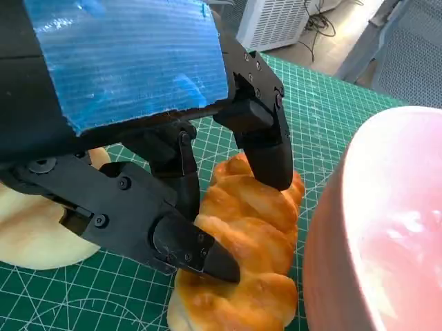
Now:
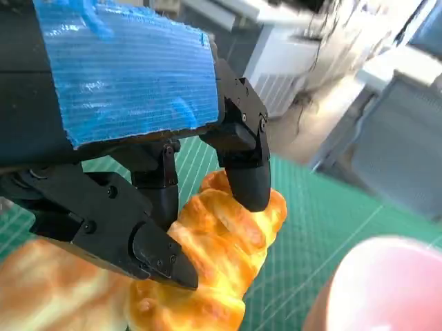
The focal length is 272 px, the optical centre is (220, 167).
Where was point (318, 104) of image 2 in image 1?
[334, 27]
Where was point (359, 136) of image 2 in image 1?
[381, 49]
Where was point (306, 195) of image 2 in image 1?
[319, 98]
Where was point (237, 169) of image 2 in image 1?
moved
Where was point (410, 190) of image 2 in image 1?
[439, 105]
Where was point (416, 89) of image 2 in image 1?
out of view
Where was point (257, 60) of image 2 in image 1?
out of view
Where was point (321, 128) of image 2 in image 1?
[338, 53]
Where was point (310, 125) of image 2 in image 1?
[326, 50]
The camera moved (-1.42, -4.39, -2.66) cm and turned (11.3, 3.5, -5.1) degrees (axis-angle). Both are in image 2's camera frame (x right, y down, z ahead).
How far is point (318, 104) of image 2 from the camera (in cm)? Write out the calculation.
Match in image 1: (334, 27)
Lens distortion: small
Without the rotation = (334, 27) rotated by (-11.3, -3.5, 5.1) degrees = (316, 100)
Shift in y = 100 − 104 = -4 px, too small to triangulate
Depth ≈ 261.7 cm
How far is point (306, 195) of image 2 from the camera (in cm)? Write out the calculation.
Match in image 1: (319, 98)
Lens distortion: small
Without the rotation = (319, 98) rotated by (-11.3, -3.5, 5.1) degrees = (301, 162)
Shift in y = 162 − 195 = -33 px
Pixels from centre = 162 − 167 = -5 px
Depth = (focal length × move down − pixels from centre × move ahead) ÷ shift = (272 × (-4.39) − (-5) × (-2.66)) ÷ (-33) = (-1194.08 − 13.3) ÷ (-33) = -1207.38 ÷ (-33) = 36.6 cm
